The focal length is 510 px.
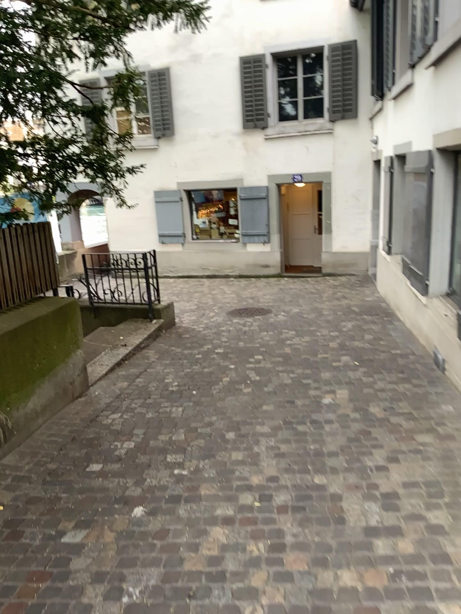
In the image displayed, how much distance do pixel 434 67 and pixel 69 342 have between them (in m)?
3.94

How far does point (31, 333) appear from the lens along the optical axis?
3867mm

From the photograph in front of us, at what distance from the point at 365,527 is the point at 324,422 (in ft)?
4.10

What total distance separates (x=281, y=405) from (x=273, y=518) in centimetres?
155

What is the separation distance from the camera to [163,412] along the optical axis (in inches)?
164

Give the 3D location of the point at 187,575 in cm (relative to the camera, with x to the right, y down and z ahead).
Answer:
(-19, 122, 225)

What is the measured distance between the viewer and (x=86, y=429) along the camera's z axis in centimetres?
392

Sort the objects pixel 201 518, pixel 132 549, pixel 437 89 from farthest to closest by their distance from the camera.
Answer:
pixel 437 89 > pixel 201 518 > pixel 132 549

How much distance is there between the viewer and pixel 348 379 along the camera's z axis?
453 cm

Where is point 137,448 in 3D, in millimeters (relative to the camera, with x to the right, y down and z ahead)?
(-644, 1033, 3551)

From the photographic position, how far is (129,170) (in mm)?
4234

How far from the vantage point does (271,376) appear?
16.0 feet

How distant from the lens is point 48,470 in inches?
131

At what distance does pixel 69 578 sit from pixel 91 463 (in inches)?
44.2

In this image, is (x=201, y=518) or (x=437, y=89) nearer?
(x=201, y=518)

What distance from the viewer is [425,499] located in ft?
8.72

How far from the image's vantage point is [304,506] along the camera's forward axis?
2.70 meters

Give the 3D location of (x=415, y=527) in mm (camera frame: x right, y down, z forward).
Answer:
(889, 1089, 2441)

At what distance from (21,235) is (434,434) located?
3379 mm

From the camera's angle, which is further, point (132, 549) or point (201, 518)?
point (201, 518)

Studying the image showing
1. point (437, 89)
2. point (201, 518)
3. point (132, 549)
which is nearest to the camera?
point (132, 549)

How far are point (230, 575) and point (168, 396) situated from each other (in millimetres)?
2430
